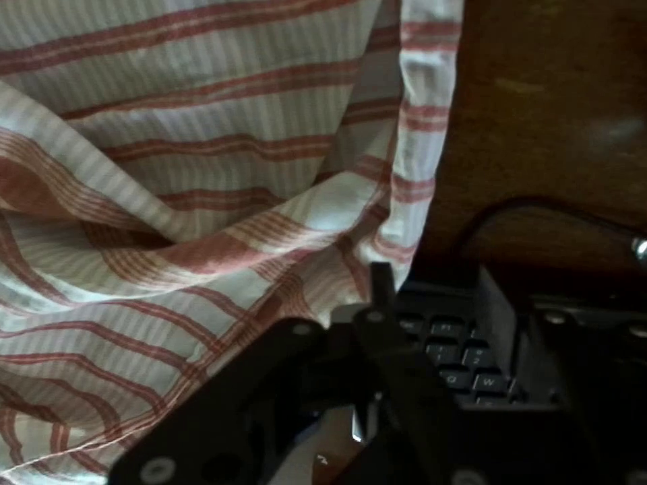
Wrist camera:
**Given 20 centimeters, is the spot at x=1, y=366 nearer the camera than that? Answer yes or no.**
No.

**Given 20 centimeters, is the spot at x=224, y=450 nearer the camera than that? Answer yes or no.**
Yes.

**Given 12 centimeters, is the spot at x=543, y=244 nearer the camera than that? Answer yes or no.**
No.

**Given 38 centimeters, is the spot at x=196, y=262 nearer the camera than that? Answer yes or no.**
Yes.

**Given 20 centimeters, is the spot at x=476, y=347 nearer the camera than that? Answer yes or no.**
No.

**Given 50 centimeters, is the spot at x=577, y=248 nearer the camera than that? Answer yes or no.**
Yes.

